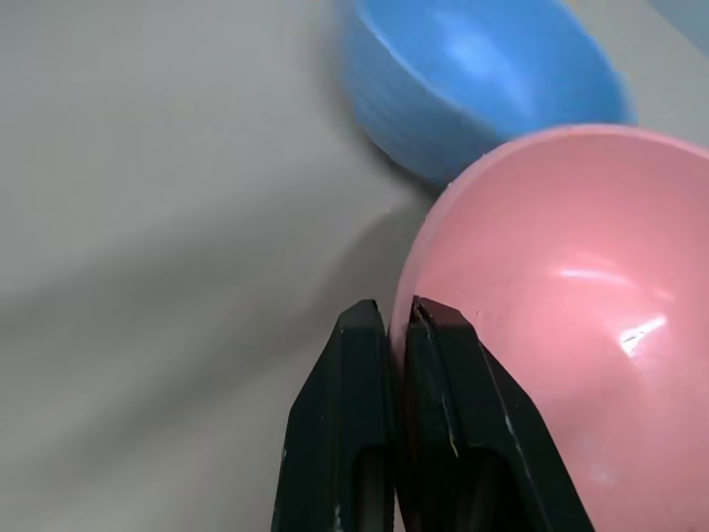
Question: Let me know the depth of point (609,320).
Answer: 14.6cm

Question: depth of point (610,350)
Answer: 14.4cm

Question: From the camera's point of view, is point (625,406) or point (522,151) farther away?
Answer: point (625,406)

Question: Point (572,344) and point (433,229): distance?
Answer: 8.2cm

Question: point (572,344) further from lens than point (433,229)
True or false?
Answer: true

